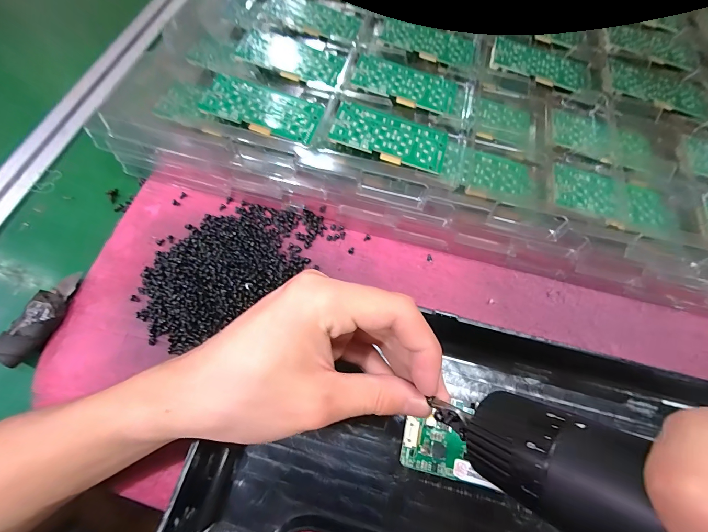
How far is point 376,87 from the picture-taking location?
0.296m

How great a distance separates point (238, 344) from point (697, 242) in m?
0.344

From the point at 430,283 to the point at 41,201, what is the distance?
1.145 feet

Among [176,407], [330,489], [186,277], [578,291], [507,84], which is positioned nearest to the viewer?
[176,407]

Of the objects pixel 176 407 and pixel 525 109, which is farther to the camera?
pixel 525 109

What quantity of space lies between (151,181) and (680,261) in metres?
0.440

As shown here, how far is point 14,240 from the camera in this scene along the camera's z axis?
277 mm

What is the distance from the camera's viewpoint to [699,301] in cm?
26.0

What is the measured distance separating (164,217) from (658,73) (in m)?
0.494

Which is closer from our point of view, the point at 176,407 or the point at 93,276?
the point at 176,407

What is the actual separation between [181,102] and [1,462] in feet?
0.873

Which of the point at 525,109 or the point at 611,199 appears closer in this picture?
the point at 611,199

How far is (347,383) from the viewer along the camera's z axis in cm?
15.1

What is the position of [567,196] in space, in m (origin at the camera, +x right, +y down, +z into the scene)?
(0.173, -0.056, 0.267)

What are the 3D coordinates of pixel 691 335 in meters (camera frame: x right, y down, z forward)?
(0.273, 0.056, 0.267)

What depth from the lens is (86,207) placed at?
295 mm

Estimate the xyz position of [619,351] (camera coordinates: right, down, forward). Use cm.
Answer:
(20.9, 6.7, 25.9)

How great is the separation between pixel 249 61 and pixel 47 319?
0.261 meters

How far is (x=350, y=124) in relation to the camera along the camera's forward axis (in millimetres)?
269

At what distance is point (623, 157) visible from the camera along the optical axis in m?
0.294

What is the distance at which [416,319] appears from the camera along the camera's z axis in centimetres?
14.7

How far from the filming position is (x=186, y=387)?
0.143 meters

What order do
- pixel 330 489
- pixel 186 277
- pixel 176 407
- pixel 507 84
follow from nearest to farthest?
pixel 176 407
pixel 330 489
pixel 186 277
pixel 507 84
